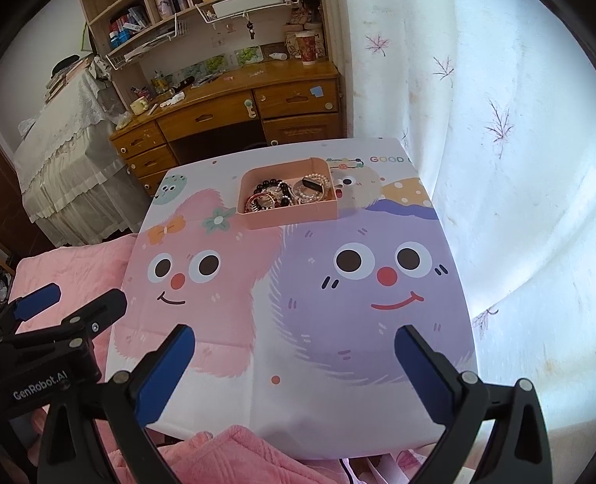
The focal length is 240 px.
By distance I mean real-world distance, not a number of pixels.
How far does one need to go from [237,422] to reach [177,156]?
3.996ft

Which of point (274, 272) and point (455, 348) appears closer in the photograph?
point (455, 348)

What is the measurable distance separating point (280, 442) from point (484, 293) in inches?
13.91

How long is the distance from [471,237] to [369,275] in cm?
17.4

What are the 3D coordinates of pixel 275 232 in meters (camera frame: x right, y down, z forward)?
(-0.041, -0.017, 0.430)

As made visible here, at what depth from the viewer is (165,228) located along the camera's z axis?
48.7 cm

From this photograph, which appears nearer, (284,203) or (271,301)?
(271,301)

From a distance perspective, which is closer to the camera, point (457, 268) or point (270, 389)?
point (270, 389)

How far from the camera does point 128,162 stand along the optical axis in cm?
104.9

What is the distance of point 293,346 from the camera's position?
31.4cm

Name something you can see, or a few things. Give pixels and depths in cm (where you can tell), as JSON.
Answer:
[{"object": "pink towel", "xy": [236, 463]}, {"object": "pink tray", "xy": [294, 219], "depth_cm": 42.2}, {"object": "pearl string", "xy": [315, 195]}, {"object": "cartoon-print table", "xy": [313, 397], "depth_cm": 26.8}]

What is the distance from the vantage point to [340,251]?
1.272ft

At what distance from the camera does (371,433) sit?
22.7 centimetres

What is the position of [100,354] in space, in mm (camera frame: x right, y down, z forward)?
(-596, 326, 469)

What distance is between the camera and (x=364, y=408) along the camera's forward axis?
250 millimetres

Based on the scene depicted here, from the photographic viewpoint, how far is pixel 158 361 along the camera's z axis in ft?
0.24

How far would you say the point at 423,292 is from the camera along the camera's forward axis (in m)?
0.33

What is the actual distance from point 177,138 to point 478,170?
46.39 inches
